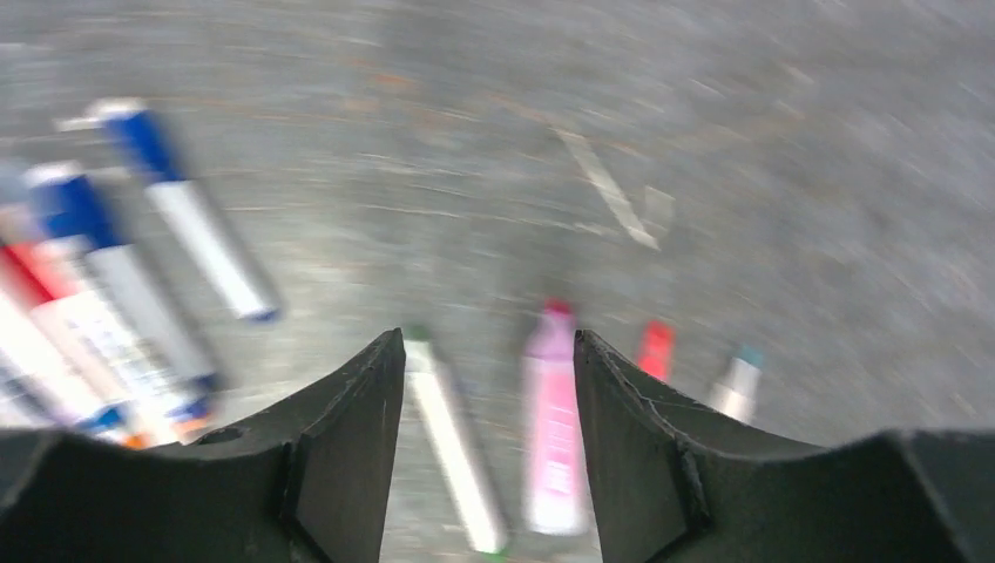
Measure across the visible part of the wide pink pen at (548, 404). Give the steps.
Real size ≈ 10.0 cm
Endpoints: (543, 310), (556, 534)
Size in the image = √((556 - 543)² + (534 - 310)²) = 224 px
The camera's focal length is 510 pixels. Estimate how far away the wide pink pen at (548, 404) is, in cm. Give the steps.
Depth = focal length · real size / size in the image = 510 · 10.0 / 224 = 22.8 cm
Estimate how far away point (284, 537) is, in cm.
6.5
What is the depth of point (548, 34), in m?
0.220
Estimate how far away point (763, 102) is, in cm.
22.4
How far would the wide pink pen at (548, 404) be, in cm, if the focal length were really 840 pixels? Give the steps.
Depth = focal length · real size / size in the image = 840 · 10.0 / 224 = 37.5 cm
